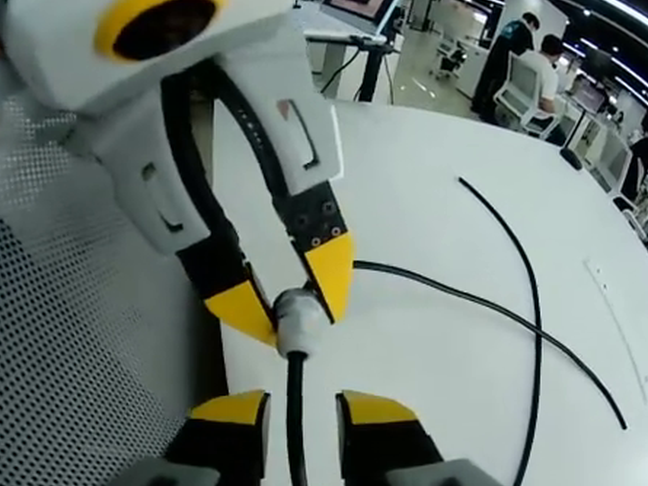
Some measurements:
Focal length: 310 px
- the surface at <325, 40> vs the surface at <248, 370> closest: the surface at <248, 370>
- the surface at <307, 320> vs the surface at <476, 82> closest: the surface at <307, 320>
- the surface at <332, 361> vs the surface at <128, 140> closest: the surface at <128, 140>
